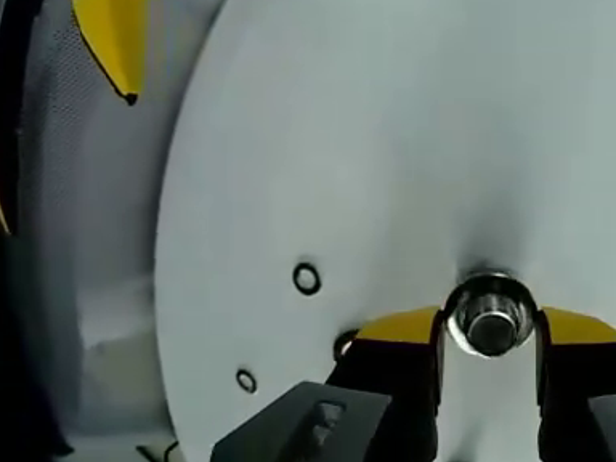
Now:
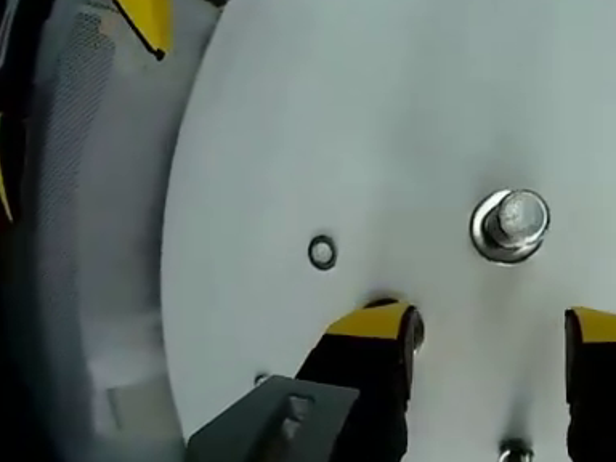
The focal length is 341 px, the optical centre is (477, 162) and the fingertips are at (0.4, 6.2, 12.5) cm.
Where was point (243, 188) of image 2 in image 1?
[234, 198]
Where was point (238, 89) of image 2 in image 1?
[236, 88]
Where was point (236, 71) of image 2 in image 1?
[236, 66]
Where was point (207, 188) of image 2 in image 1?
[202, 190]
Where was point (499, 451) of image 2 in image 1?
out of view
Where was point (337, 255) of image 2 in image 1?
[321, 283]
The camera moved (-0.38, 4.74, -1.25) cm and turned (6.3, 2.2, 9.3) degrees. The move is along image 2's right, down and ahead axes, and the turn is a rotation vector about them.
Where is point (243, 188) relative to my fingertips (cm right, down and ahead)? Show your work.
Same point in image 1: (234, 198)
Lens distortion: too large to triangulate
Estimated depth ≈ 17.2 cm
Right of the camera ≈ -14.3 cm
Down from the camera ≈ 1.6 cm
Offset = (right, down, depth) − fingertips = (-14.3, 1.6, 17.2) − (0.4, 6.2, 12.5) = (-14.7, -4.6, 4.7) cm
Would closing now pinch that exact spot? no
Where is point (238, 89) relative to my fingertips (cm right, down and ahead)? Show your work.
Same point in image 1: (236, 88)
Lens distortion: too large to triangulate
Estimated depth ≈ 18.9 cm
Right of the camera ≈ -16.5 cm
Down from the camera ≈ -5.1 cm
Offset = (right, down, depth) − fingertips = (-16.5, -5.1, 18.9) − (0.4, 6.2, 12.5) = (-16.9, -11.3, 6.4) cm
Would closing now pinch that exact spot? no
